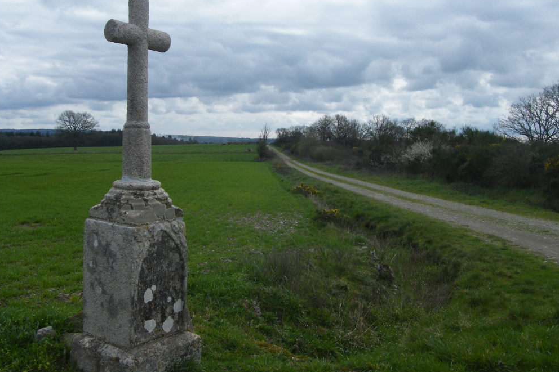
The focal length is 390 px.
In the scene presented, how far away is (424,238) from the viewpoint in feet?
40.2

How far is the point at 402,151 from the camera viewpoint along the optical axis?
1381 inches

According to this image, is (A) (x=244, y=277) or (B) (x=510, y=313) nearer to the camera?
(B) (x=510, y=313)

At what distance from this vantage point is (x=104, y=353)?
370 centimetres

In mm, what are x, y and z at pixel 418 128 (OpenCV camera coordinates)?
(13509, -5649, 37922)

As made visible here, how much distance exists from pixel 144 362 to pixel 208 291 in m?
2.95

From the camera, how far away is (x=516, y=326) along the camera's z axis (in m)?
5.65

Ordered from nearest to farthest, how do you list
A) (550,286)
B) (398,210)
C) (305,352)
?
(305,352) < (550,286) < (398,210)

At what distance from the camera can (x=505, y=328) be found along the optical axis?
18.1ft

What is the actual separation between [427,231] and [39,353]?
11452 mm

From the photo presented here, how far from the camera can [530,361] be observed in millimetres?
4378

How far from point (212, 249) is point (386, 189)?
53.8 feet

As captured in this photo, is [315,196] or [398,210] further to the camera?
[315,196]

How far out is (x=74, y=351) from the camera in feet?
12.9

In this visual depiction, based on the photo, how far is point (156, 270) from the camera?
378 centimetres

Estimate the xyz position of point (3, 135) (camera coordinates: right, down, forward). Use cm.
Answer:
(-5430, -997, 7443)

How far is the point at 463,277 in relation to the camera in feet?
28.8

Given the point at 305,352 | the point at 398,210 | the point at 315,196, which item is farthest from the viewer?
the point at 315,196

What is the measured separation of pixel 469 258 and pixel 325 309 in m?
4.92

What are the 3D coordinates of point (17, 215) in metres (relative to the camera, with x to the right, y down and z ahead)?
(-10.47, 1.17, 15.21)

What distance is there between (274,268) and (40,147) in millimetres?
82702

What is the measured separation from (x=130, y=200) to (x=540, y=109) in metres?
34.7

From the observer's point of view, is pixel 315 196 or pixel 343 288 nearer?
pixel 343 288
